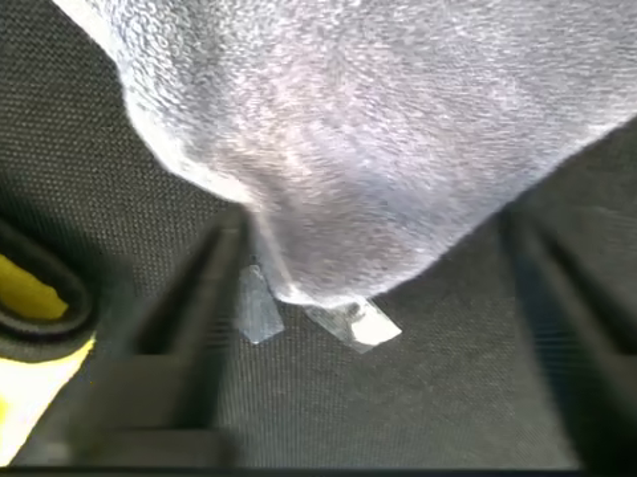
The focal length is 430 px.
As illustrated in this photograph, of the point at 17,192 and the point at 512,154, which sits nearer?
the point at 512,154

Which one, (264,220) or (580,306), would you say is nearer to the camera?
(580,306)

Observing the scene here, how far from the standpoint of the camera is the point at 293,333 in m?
0.151

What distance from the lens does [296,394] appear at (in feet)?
0.542

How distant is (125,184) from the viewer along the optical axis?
129 millimetres

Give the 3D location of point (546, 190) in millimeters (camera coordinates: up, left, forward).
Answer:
(14, -65, 120)

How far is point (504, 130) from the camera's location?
3.84 inches

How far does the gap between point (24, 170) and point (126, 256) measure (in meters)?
0.038

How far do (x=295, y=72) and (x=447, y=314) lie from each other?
9.2 centimetres

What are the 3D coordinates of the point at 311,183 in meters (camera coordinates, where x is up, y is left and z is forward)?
(0.014, 0.002, 0.108)

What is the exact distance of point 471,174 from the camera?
98mm

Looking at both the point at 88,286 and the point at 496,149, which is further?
the point at 88,286

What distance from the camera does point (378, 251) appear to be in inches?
4.31

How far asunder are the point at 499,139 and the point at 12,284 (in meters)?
0.142

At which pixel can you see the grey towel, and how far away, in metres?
(352, 219), 0.109 metres

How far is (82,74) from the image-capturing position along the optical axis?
0.115 metres

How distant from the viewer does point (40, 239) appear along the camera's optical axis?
13.9 cm

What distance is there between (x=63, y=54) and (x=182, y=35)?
0.131 ft
